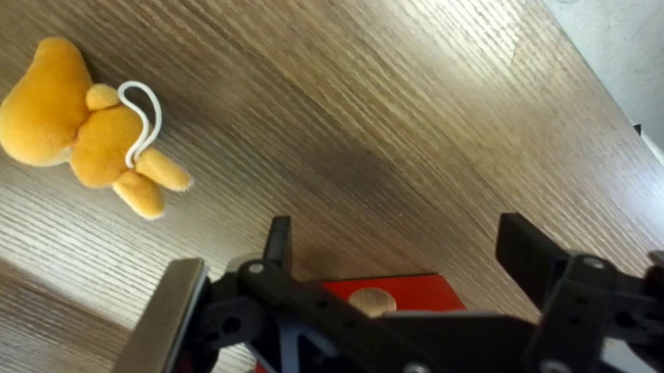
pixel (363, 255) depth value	236 mm
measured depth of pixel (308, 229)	224 mm
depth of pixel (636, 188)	237 mm
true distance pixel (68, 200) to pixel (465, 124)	217 mm
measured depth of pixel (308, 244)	229 mm
